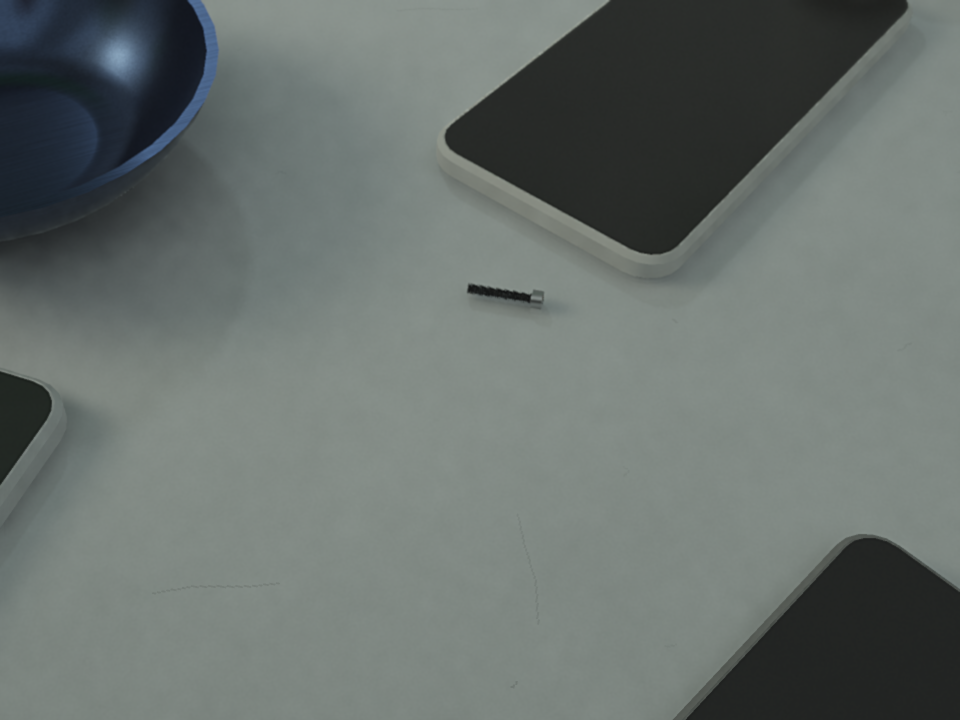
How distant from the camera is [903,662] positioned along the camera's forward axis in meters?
0.251

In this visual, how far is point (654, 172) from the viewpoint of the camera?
1.125 ft

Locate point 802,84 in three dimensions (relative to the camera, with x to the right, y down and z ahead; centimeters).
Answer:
(9.4, -8.1, 37.3)

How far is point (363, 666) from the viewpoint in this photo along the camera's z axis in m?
0.253

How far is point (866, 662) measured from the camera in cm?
25.1

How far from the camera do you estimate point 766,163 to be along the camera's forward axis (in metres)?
0.350

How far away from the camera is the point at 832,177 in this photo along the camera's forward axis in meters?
0.359

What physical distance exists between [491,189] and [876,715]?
0.544 feet

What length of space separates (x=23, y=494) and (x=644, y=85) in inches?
8.05

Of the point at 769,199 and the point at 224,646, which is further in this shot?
the point at 769,199

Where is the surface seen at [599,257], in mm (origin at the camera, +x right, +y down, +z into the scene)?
(31, -27, 329)

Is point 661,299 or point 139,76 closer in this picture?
point 661,299

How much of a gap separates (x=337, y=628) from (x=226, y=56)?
0.637 ft

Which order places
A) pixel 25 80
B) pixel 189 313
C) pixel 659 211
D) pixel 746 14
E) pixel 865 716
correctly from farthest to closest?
pixel 746 14, pixel 25 80, pixel 659 211, pixel 189 313, pixel 865 716

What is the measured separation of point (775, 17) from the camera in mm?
394

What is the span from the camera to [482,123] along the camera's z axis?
0.352m

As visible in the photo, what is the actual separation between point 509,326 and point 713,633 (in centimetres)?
9.3
